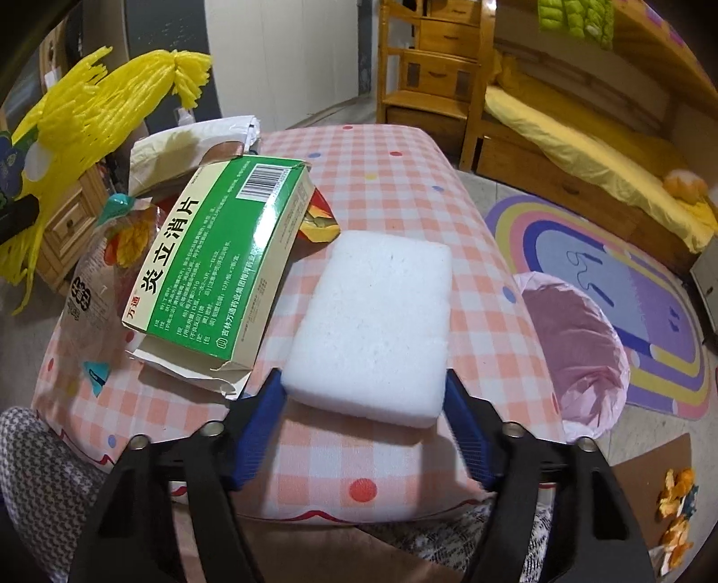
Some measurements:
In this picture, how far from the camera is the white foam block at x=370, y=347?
11.5 cm
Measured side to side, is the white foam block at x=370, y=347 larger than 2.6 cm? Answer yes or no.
yes
